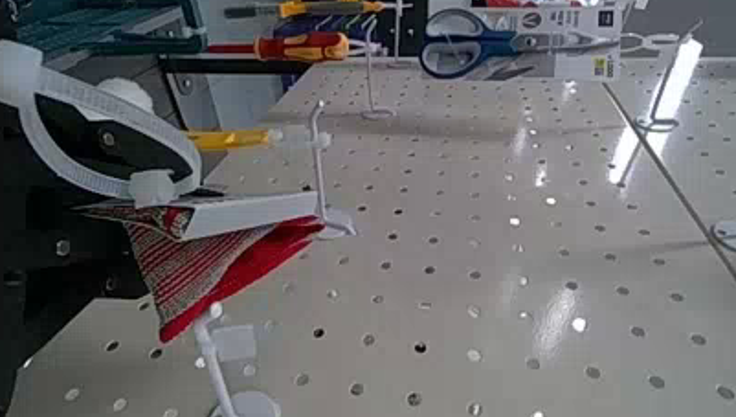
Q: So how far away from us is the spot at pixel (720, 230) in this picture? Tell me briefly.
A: Close to 27.0 centimeters.
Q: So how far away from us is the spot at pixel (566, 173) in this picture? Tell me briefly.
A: Close to 33.7 centimeters.
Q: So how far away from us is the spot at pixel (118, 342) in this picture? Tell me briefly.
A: Close to 22.7 centimeters.
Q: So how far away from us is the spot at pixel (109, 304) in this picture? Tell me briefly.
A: Close to 25.0 centimeters.
